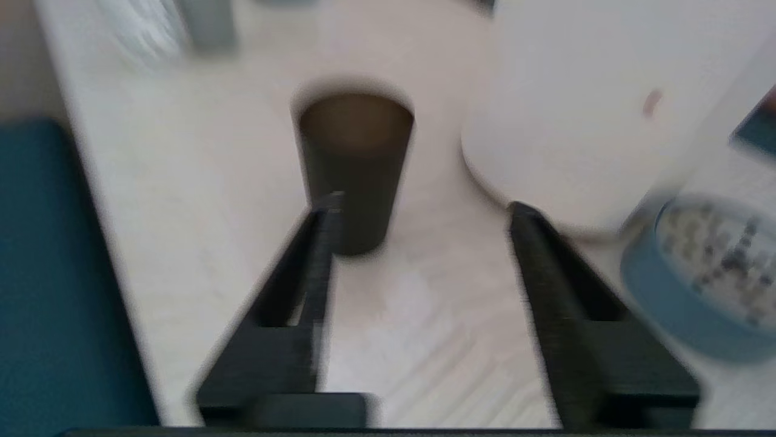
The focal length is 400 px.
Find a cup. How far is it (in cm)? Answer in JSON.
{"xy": [355, 170], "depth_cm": 25.0}
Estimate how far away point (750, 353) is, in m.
0.27
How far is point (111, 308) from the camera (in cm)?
59.6
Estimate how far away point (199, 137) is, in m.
0.43
